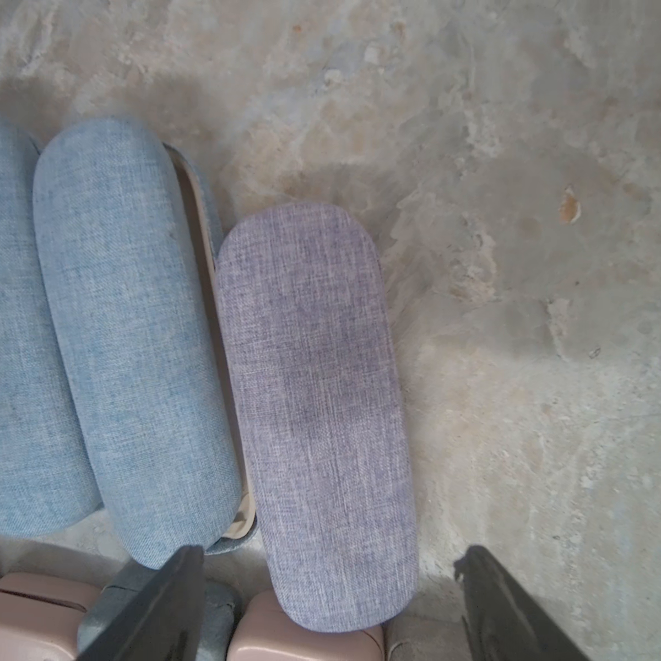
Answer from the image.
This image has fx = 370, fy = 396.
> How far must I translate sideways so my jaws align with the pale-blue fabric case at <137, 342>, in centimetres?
Left by 7.0 cm
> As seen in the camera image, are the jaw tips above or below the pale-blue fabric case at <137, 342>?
Below
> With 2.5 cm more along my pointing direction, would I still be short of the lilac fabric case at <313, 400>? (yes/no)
Yes
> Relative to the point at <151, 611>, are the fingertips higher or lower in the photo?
Higher
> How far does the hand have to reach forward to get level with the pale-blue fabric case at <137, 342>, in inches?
2.2 in
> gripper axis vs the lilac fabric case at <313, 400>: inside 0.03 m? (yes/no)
Yes
